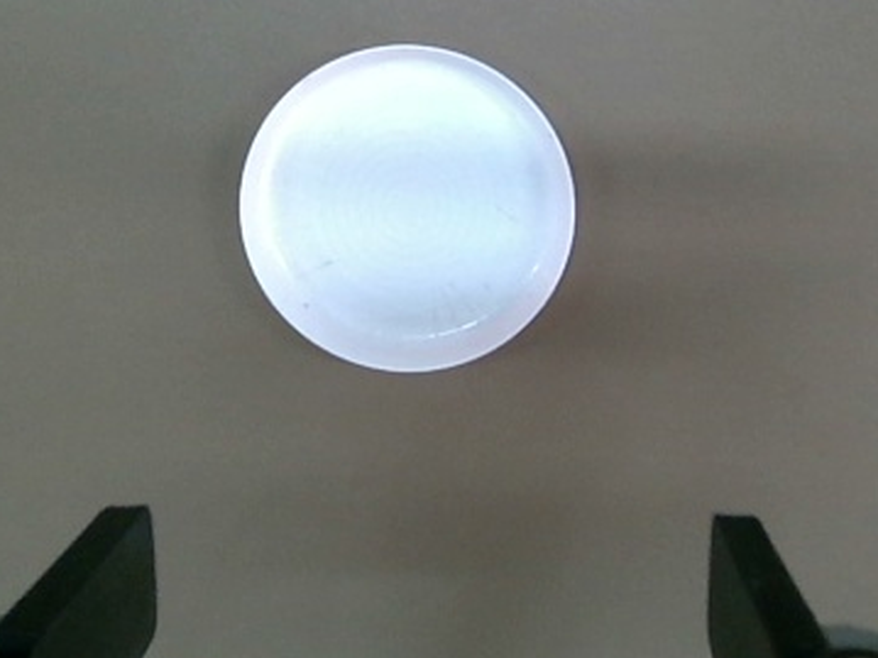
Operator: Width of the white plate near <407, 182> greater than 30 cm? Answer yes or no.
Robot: No.
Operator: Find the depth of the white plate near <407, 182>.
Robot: Approx. 54.0 cm.
